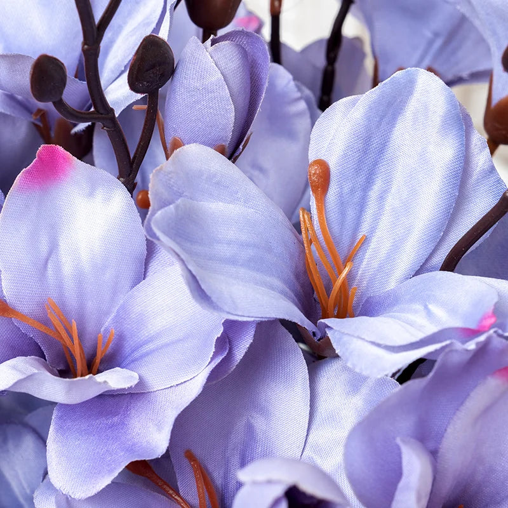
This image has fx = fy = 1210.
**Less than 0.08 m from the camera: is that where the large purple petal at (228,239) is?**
No

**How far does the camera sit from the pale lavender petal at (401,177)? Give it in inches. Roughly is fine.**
Roughly 9 in

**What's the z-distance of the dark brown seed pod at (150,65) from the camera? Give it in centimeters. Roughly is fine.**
Roughly 20 cm

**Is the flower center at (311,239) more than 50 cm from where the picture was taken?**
No

